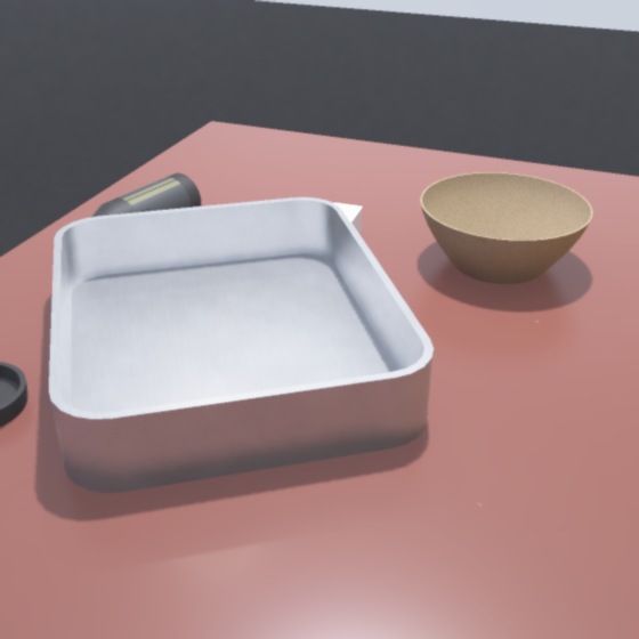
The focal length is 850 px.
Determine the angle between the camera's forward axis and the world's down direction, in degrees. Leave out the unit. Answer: 59
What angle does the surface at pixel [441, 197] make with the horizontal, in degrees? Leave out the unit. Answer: 66
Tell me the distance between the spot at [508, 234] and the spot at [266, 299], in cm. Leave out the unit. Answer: 25.8
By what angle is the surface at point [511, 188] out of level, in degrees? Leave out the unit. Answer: 67
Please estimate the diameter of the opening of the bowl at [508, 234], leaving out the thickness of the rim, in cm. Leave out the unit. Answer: 14.9
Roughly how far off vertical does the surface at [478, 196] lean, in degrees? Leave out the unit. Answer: 28
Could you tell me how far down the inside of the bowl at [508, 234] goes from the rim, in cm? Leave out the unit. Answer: 5.7
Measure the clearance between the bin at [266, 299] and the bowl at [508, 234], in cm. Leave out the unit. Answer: 6.8
